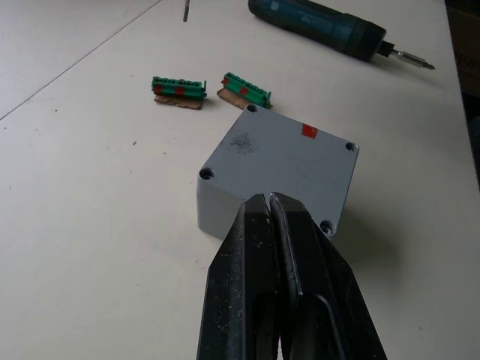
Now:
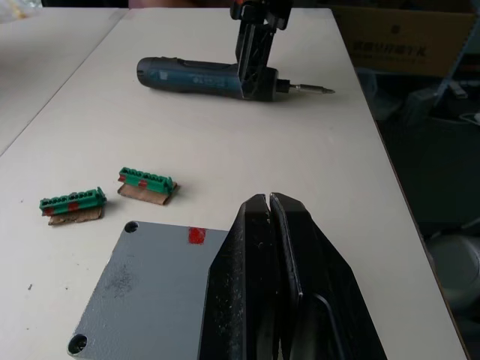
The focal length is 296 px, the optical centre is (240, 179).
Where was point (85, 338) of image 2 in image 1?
[212, 172]
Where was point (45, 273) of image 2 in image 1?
[148, 136]
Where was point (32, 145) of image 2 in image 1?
[143, 33]
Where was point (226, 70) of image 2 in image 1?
[336, 18]
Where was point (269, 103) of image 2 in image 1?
[365, 62]
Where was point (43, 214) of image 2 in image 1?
[153, 89]
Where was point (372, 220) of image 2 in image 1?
[441, 186]
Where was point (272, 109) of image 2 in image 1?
[367, 67]
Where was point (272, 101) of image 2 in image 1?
[368, 61]
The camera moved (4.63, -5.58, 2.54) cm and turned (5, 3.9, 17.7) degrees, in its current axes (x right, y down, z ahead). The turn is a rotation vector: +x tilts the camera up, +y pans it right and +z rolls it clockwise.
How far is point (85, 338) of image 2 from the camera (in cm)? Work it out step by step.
Match in image 1: (212, 172)
Lens distortion: small
With the camera's turn undone = (212, 172) rotated by (-5, -3.9, -17.7) degrees = (195, 210)
Disparity in y = 210 - 338 = -128 px
Pixels from centre = 210 - 179 = 31 px
Depth = (focal length × move down - pixels from centre × move ahead) / disparity = (296 × (-5.58) - 31 × 2.54) / (-128) = (-1651.68 - 78.74) / (-128) = -1730.42 / (-128) = 13.5 cm
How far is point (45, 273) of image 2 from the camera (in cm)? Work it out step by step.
Match in image 1: (148, 136)
Lens distortion: small
With the camera's turn undone = (148, 136) rotated by (-5, -3.9, -17.7) degrees = (121, 195)
Disparity in y = 195 - 273 = -78 px
Pixels from centre = 195 - 179 = 16 px
Depth = (focal length × move down - pixels from centre × move ahead) / disparity = (296 × (-5.58) - 16 × 2.54) / (-78) = (-1651.68 - 40.64) / (-78) = -1692.32 / (-78) = 21.7 cm
